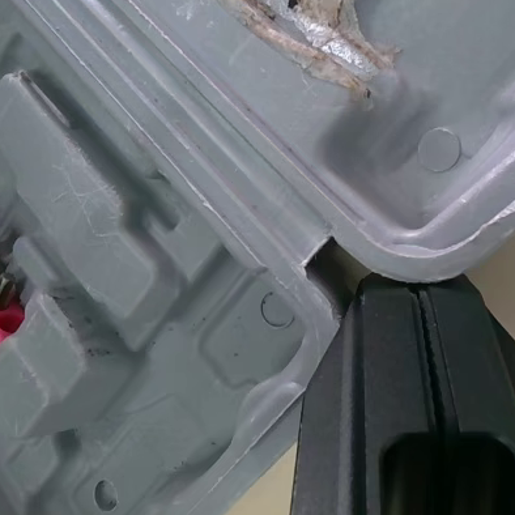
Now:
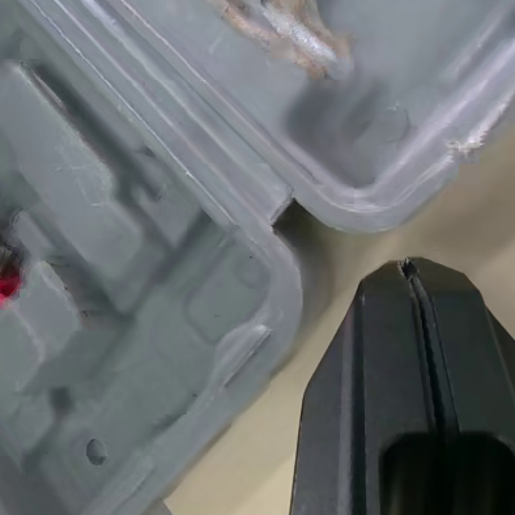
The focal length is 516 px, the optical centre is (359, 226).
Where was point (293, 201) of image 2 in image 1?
[330, 240]
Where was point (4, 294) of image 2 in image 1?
[2, 328]
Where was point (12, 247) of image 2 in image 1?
[10, 275]
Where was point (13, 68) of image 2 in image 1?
[13, 80]
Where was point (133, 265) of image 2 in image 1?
[146, 303]
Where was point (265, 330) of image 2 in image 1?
[298, 388]
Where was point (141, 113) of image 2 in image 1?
[154, 133]
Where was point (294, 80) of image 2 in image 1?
[329, 98]
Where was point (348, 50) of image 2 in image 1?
[392, 65]
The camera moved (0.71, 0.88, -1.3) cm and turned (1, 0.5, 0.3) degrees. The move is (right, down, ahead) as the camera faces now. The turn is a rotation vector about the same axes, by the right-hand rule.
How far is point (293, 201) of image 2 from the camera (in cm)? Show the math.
Same point in image 1: (330, 240)
Lens distortion: small
With the camera's turn undone = (330, 240) rotated by (-1, -0.5, -0.3) degrees = (326, 249)
Parallax in y = 249 − 201 = 48 px
Pixels from centre = 249 − 226 = 23 px
Depth = (focal length × move down − pixels from centre × move ahead) / parallax = (516 × 0.88 − 23 × (-1.3)) / 48 = (454.08 − (-29.9)) / 48 = 483.98 / 48 = 10.1 cm
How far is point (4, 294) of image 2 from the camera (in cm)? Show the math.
Same point in image 1: (2, 328)
Lens distortion: too large to triangulate
Depth by eye ≈ 13.3 cm
